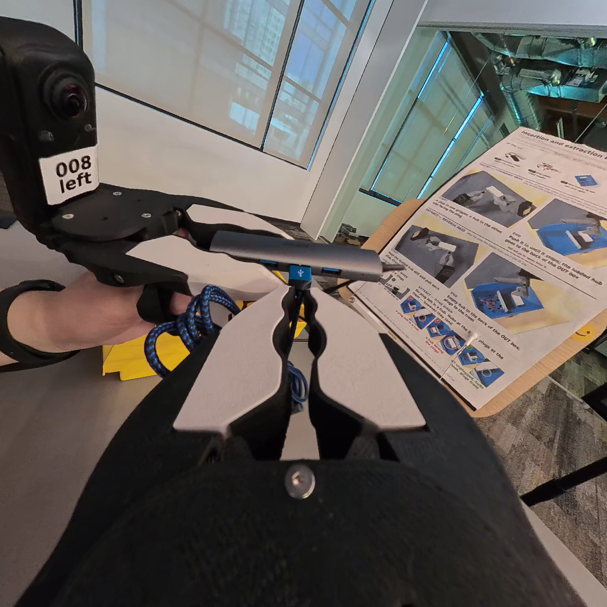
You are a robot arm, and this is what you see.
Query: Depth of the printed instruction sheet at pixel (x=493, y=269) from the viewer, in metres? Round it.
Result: 0.38 m
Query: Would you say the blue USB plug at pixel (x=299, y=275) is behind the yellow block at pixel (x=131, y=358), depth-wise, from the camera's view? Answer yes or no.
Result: no
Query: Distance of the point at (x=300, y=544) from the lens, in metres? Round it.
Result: 0.04 m
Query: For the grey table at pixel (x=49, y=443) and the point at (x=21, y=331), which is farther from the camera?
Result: the grey table at pixel (x=49, y=443)
